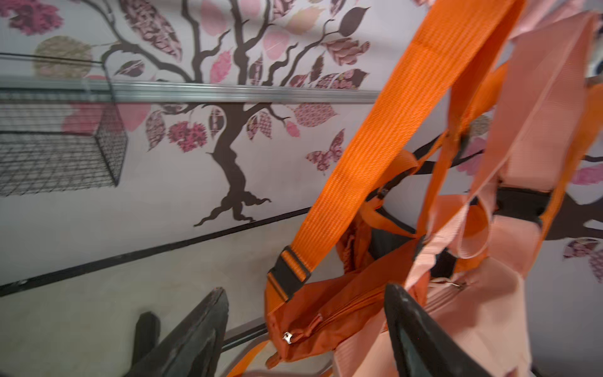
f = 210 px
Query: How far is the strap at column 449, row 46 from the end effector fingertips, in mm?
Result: 168
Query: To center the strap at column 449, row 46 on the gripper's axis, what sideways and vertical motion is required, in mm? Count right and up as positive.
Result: [95, 99]
